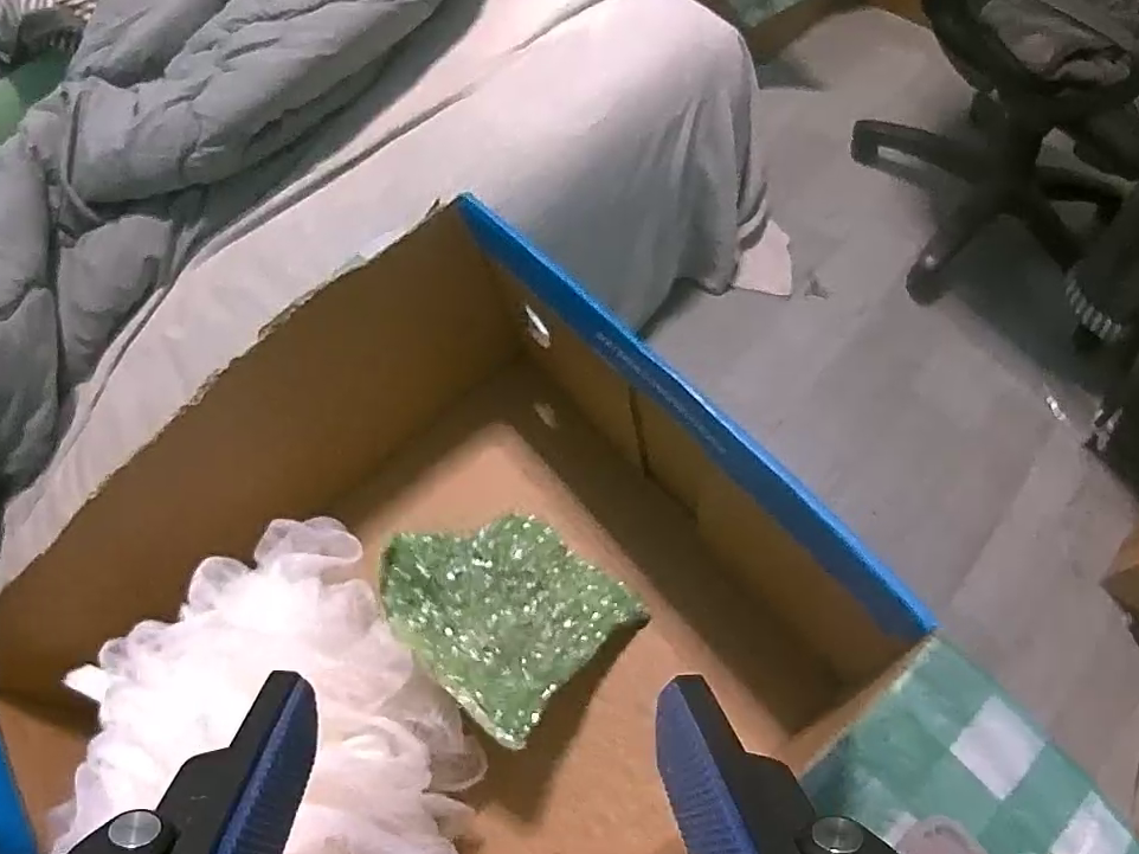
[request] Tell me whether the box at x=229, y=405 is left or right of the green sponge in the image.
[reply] Left
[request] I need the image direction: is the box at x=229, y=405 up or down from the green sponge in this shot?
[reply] Up
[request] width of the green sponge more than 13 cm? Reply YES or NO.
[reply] NO
